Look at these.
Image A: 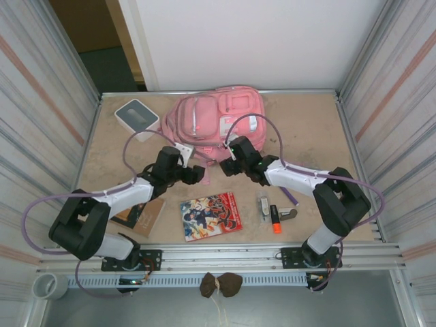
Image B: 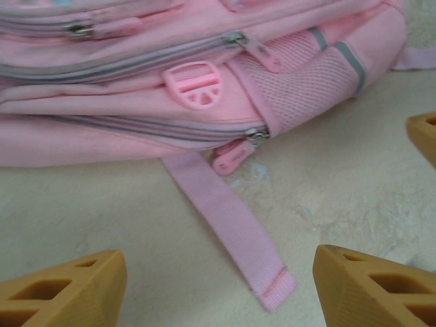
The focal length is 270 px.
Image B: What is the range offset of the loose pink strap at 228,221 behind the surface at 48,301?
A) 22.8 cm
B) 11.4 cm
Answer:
B
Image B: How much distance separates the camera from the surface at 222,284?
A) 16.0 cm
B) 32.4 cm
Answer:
A
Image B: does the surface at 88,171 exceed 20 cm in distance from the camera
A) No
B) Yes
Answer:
A
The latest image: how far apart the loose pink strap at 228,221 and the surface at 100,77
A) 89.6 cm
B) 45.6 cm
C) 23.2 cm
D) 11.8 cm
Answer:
D
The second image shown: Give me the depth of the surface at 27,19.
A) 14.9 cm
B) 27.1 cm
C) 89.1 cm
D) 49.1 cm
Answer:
A
